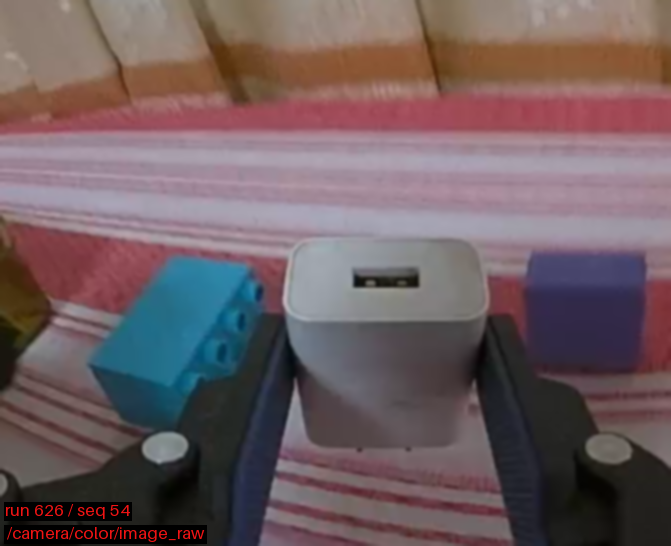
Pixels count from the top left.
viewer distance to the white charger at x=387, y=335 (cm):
10.9
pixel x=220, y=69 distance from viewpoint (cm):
44.5
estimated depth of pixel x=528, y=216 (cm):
27.1
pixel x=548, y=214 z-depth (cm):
27.0
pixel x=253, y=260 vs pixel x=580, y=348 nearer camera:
pixel x=580, y=348
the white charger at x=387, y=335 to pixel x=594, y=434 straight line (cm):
4.1
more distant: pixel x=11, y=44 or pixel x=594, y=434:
pixel x=11, y=44
